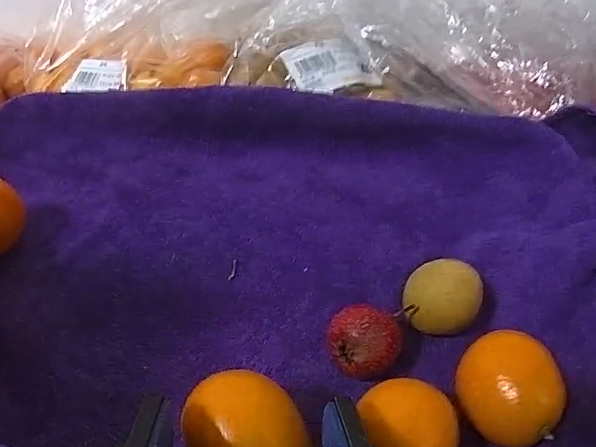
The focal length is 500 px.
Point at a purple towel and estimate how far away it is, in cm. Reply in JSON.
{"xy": [239, 186], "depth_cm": 24.1}
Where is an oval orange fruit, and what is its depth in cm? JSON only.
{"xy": [247, 437], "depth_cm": 11.7}
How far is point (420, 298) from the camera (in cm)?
16.0
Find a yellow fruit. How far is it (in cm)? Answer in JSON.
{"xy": [441, 295], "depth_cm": 15.5}
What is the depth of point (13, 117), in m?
0.280
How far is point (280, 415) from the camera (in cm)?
12.2
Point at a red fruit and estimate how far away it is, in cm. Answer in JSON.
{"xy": [364, 340], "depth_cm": 14.9}
